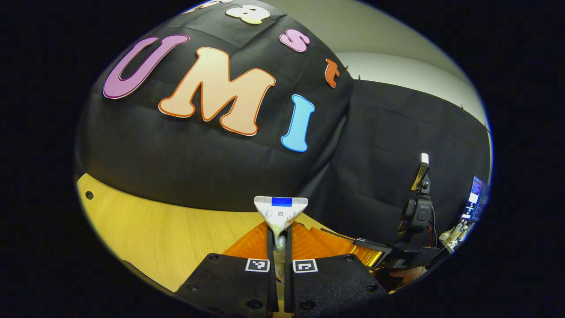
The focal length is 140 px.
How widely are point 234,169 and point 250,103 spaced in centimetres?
26.5

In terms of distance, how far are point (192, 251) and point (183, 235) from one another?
63 mm

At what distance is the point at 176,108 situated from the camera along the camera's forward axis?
29.0 cm

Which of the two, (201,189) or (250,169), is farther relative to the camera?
(250,169)

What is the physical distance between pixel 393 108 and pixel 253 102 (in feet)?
3.012

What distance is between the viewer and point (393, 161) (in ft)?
2.060

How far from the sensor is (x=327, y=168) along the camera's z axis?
0.786 metres

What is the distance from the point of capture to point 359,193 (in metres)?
0.646

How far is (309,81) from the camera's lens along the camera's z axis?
595 millimetres

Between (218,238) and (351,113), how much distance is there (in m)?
0.974

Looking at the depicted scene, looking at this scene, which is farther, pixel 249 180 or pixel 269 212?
pixel 249 180

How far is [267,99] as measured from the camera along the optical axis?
474 mm

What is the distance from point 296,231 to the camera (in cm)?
11.2

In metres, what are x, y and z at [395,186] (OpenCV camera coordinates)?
(0.640, 0.148, 0.601)

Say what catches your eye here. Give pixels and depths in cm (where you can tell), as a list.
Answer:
- white toothpaste tube (280, 212): 12.6 cm
- lit screen (476, 199)
- stand (419, 199)

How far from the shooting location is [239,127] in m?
0.436

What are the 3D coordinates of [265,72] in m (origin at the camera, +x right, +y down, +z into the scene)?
(-0.061, -0.392, 0.430)
